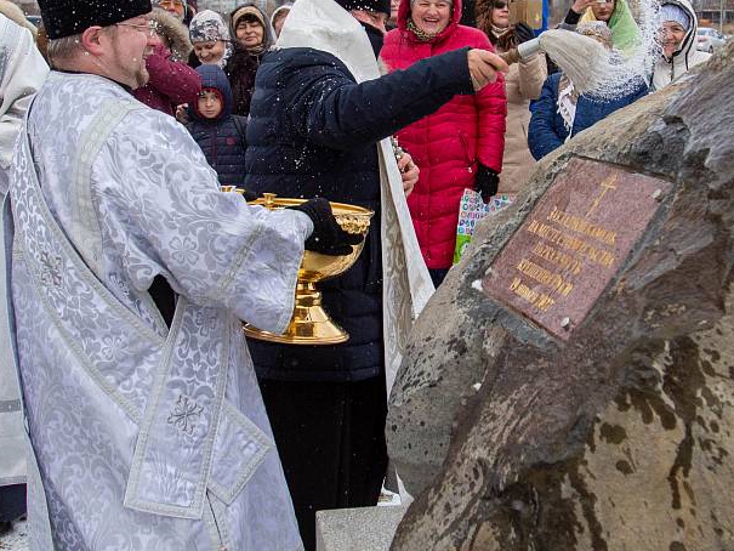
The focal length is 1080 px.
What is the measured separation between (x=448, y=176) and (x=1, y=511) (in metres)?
2.20

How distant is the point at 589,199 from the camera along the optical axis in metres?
2.32

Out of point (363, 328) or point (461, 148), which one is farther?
point (461, 148)

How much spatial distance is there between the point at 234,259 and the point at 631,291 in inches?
38.1

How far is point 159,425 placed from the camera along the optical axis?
2.59 m

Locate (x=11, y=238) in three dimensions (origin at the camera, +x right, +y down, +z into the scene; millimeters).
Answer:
(-870, -98, 2723)

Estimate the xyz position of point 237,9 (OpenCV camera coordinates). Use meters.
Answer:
(-0.87, -1.79, 7.16)

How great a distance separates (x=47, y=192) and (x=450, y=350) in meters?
1.01

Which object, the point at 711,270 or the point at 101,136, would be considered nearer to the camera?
the point at 711,270

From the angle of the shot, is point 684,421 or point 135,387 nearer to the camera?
point 684,421

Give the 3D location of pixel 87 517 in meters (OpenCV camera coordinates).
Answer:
(-0.65, 0.56, 2.64)

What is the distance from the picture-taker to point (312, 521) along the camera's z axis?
3499 mm

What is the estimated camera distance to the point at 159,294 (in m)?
2.74

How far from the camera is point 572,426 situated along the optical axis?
1.95 meters

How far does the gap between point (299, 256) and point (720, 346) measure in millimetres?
1145

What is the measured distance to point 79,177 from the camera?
2506mm

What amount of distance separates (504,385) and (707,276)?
519 mm

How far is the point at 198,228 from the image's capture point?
2502 mm

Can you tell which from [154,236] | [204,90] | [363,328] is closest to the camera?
[154,236]

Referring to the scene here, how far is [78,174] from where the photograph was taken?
2.51 metres

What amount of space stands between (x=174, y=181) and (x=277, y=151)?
0.72 metres

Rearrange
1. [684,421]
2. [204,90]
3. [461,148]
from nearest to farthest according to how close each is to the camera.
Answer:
[684,421], [461,148], [204,90]

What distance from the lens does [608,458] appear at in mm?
1914
